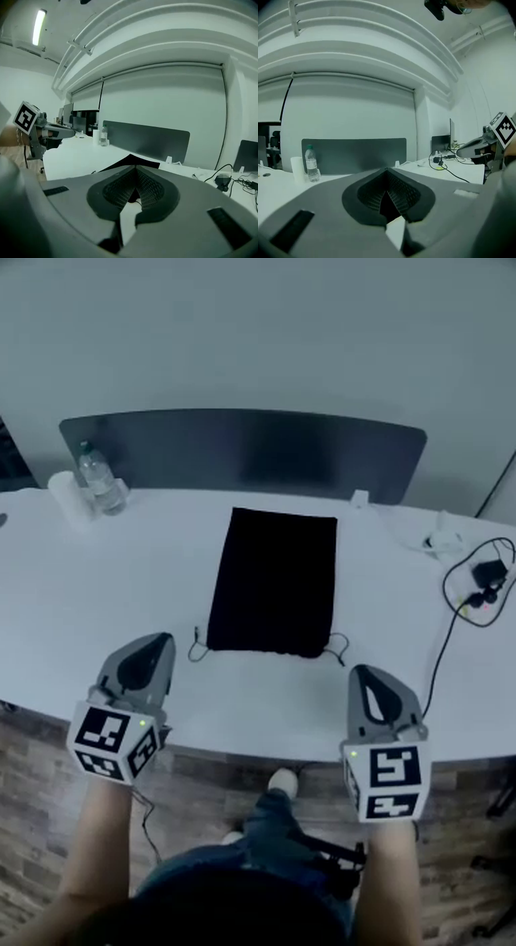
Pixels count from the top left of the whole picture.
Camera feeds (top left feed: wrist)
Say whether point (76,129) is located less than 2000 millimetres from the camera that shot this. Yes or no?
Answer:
yes
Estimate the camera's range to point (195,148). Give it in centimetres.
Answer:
Approximately 56.9 centimetres.
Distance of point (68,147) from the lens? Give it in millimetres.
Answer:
It's roughly 598 millimetres from the lens.
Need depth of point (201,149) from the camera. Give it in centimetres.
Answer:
Roughly 53.2 centimetres from the viewpoint.
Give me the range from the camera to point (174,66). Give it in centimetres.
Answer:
62.1 centimetres, roughly.
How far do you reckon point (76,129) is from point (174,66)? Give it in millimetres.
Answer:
Approximately 1724 millimetres.
